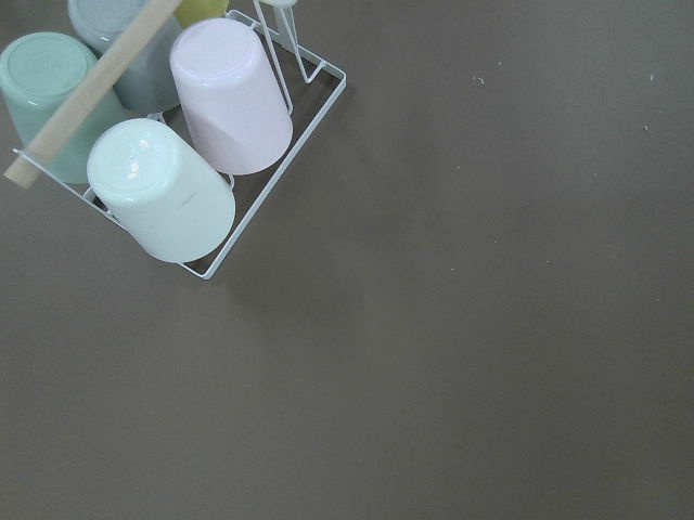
### How far does the camera sit from point [149, 293]?
a. 102.1 centimeters b. 66.7 centimeters c. 43.6 centimeters
c.

### How much farther off is point [352, 385] than point [111, 28]?
a. 6.3 centimeters b. 10.8 centimeters
b.

### Could you work out the distance between point [352, 385] and point [149, 293]?
a. 34.9 centimeters b. 19.2 centimeters c. 63.4 centimeters d. 10.6 centimeters
b.

### Depth reading at point [401, 187]?
a. 31.9 centimeters b. 45.8 centimeters
b.

### In this picture, how far from the camera is point [484, 471]?
a. 27.2 centimeters b. 61.1 centimeters c. 40.8 centimeters
c.

### what is distance of point [27, 390] to the camera
a. 87.0 centimeters b. 41.9 centimeters
b.

### distance from camera to point [82, 246]?
a. 44.5 centimeters b. 21.3 centimeters
a.

